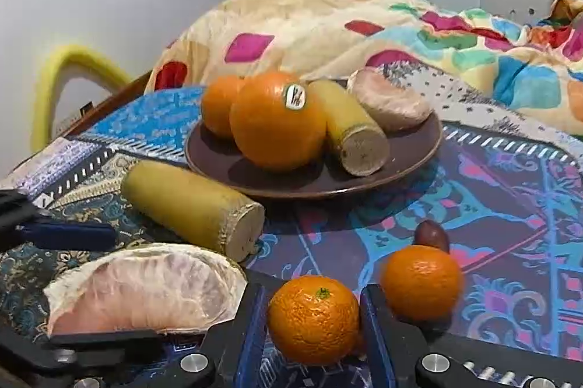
Comparing the brown plate at (211, 157) and the long yellow fruit at (215, 218), the smaller distance from the camera belongs to the long yellow fruit.
The long yellow fruit at (215, 218) has a width of 3.5 cm.
